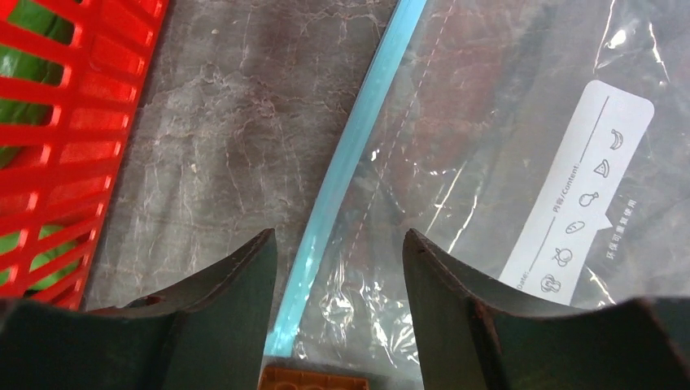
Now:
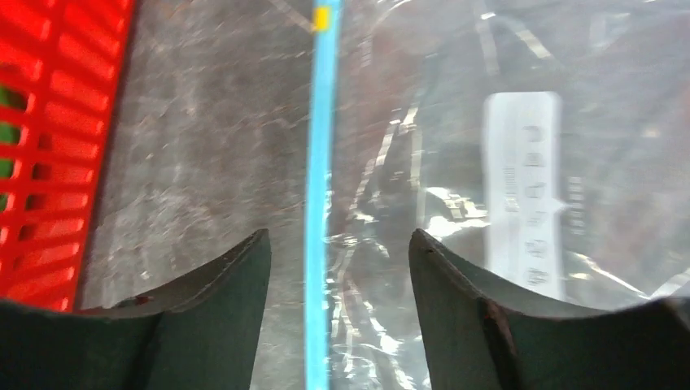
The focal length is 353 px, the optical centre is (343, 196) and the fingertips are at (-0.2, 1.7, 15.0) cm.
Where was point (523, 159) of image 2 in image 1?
[595, 164]
